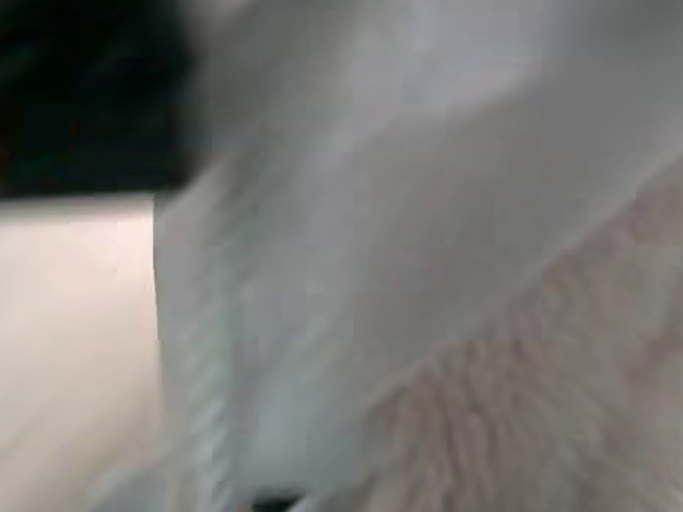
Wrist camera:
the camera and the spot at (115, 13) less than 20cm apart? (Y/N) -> Y
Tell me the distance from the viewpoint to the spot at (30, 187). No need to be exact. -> I'd say 8cm.
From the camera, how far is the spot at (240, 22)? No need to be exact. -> Roughly 12cm from the viewpoint.
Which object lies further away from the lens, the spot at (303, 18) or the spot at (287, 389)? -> The spot at (303, 18) lies farther out.
